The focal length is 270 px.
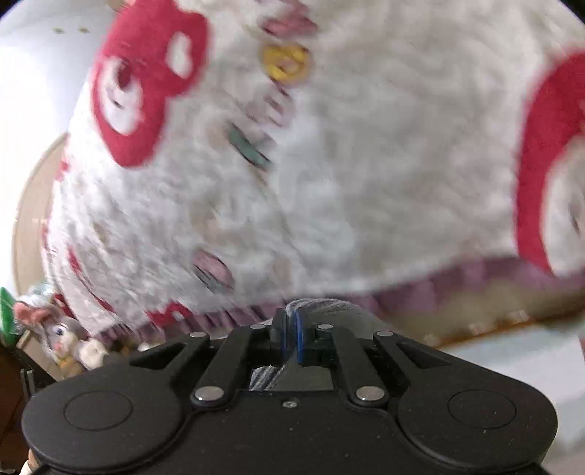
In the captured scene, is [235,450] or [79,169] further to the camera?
[79,169]

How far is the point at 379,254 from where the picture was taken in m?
0.233

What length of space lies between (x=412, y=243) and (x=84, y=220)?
0.531 metres

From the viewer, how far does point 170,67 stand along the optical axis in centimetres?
19.2

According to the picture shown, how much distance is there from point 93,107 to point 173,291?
12.37 inches

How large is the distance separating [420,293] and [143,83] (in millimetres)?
351

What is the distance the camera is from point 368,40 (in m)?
0.133

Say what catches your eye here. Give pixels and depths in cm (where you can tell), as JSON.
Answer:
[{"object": "gray sweater", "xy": [329, 311]}, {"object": "toy bunny", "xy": [65, 338], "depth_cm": 70.7}]

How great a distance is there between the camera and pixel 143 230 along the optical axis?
339 mm

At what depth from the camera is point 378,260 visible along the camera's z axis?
0.780ft

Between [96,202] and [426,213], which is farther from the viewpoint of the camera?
[96,202]

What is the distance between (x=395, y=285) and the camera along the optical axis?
24.5 cm

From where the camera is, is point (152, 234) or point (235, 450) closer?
point (235, 450)

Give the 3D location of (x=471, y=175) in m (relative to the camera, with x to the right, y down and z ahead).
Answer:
(0.134, -0.060, 0.163)

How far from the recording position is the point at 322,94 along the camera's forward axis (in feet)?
0.552

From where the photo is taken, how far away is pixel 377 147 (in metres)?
0.179

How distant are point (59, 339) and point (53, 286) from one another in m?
0.208

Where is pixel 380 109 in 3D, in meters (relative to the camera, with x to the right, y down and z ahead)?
(0.063, -0.102, 0.161)
